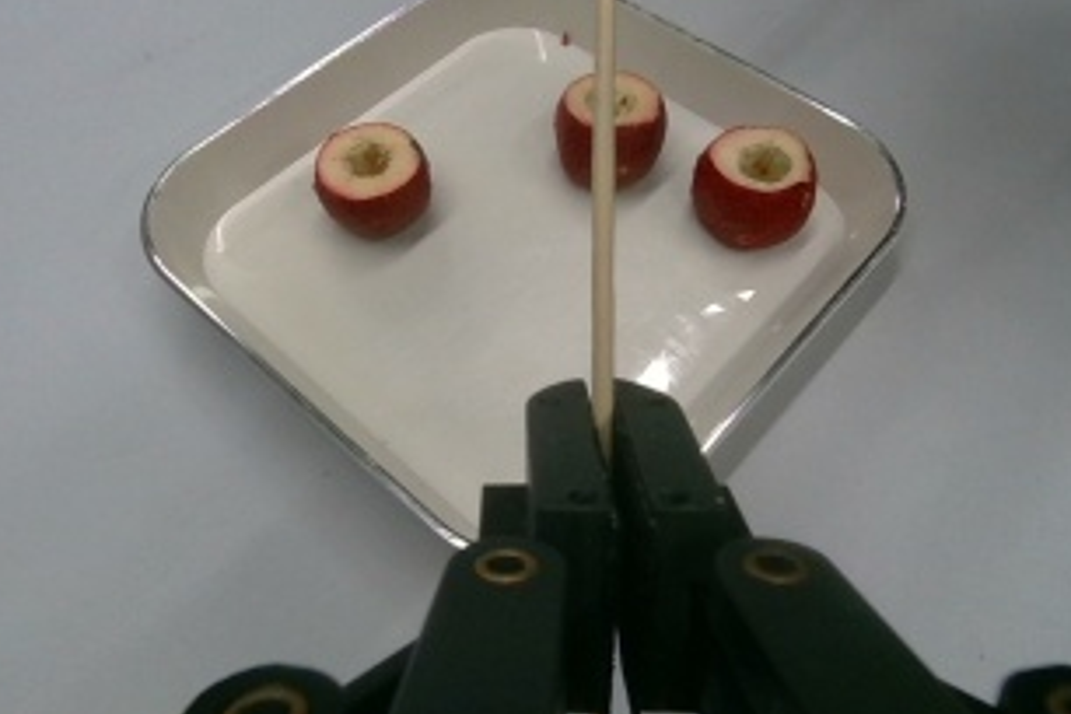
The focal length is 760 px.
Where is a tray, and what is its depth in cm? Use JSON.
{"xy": [411, 327], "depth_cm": 18.9}
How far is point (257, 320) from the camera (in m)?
0.191
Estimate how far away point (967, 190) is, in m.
0.210
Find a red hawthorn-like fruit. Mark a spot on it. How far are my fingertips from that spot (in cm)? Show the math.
Where the fingertips would meet: at (583, 453), depth: about 11.4 cm
Red hawthorn-like fruit: at (757, 166), depth: about 19.0 cm
Ahead = object depth - fingertip depth = 19.0 - 11.4 = 7.6 cm
Right of the fingertips: about 5.0 cm
Down from the fingertips: about -6.7 cm
Distance = sqrt(ahead^2 + right^2 + down^2) = sqrt(7.6^2 + 5.0^2 + (-6.7)^2) = 11.3 cm
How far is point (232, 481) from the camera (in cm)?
17.3
